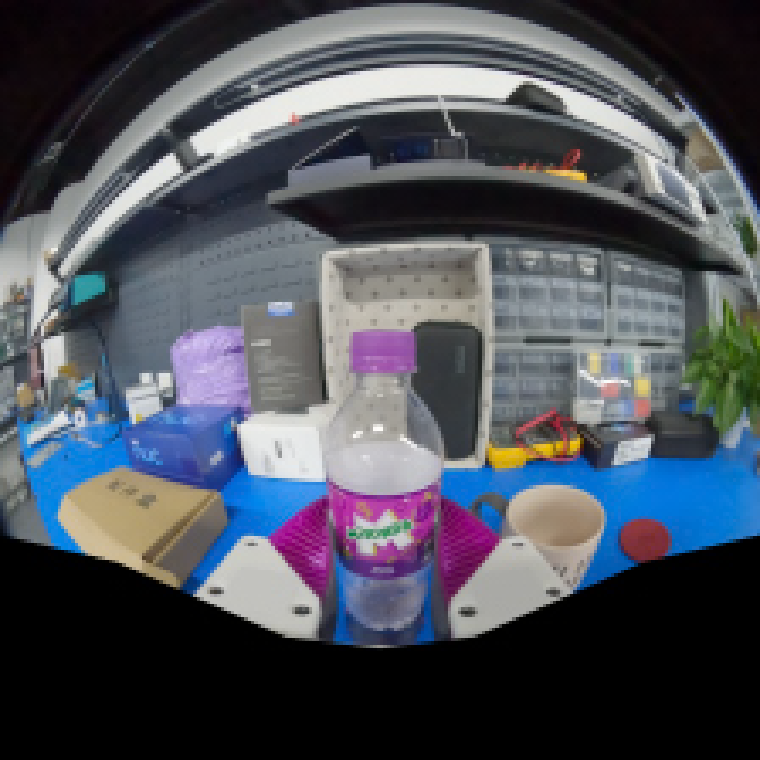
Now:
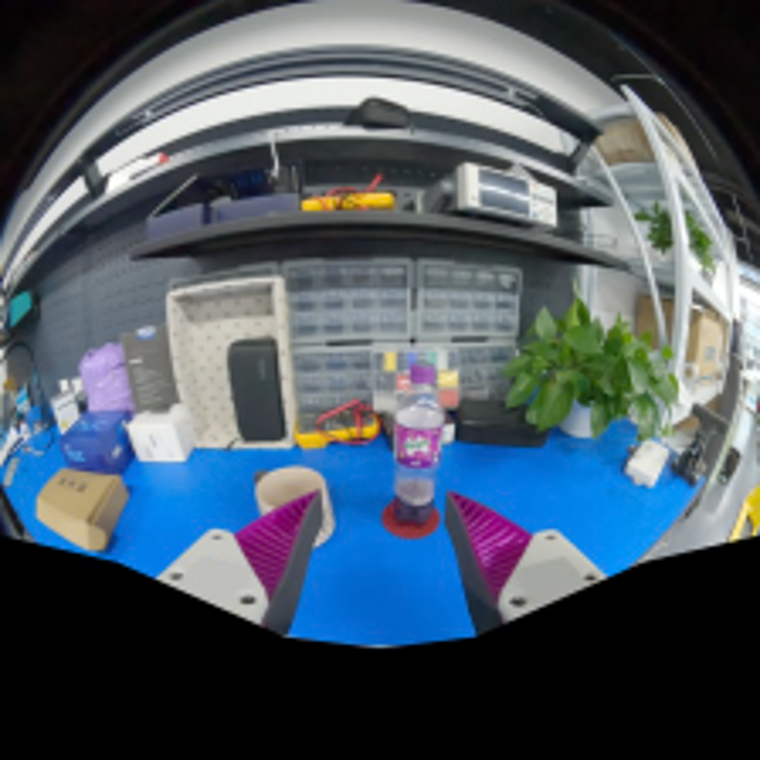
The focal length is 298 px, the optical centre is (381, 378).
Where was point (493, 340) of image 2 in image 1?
[668, 347]
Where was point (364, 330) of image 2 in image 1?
[564, 326]
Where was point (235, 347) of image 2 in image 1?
[424, 329]
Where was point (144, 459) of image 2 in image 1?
[259, 474]
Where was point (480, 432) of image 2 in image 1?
[672, 444]
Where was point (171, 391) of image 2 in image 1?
[312, 387]
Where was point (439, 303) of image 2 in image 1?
[627, 302]
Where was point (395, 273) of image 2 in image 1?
[590, 262]
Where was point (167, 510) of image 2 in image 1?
hidden
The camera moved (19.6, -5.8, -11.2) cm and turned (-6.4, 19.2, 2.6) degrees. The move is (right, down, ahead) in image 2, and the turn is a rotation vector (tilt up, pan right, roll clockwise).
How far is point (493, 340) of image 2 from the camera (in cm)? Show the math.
Match in image 1: (668, 347)
Lens distortion: too large to triangulate
Depth by eye ≈ 70.4 cm
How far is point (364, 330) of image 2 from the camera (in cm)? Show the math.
Match in image 1: (564, 326)
Lens distortion: too large to triangulate
Depth by eye ≈ 64.2 cm
